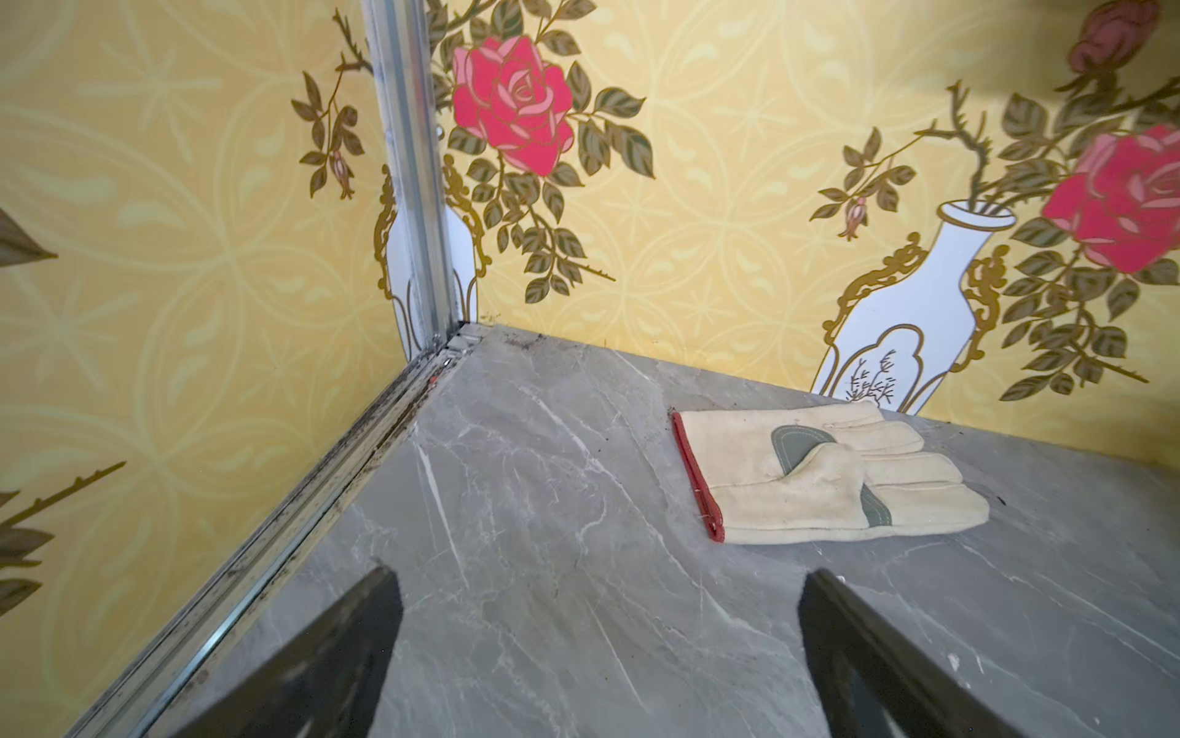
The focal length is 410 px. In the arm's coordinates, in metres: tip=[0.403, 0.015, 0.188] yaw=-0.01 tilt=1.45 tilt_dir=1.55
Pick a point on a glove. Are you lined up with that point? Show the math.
Glove: at (824, 475)
Where the gripper would land, going straight down: below the picture
Offset right in the picture ≈ 0.211 m
Offset up in the picture ≈ 0.190 m
Picture right, in the arm's axes = (cos(yaw), sin(yaw)) = (cos(-0.01), sin(-0.01)) = (1.000, -0.010)
Picture up, in the arm's axes = (-sin(yaw), cos(yaw)) = (0.010, 1.000)
Move = offset right · picture right + offset up · picture up = 0.211 · (1.000, -0.010) + 0.190 · (0.010, 1.000) = (0.213, 0.188) m
Target = tip + move = (0.403, 0.015) + (0.213, 0.188) = (0.616, 0.203) m
Distance to move = √(0.213² + 0.188²) = 0.284 m
Lined up (within 0.02 m)? 0.284 ≥ 0.02, so no
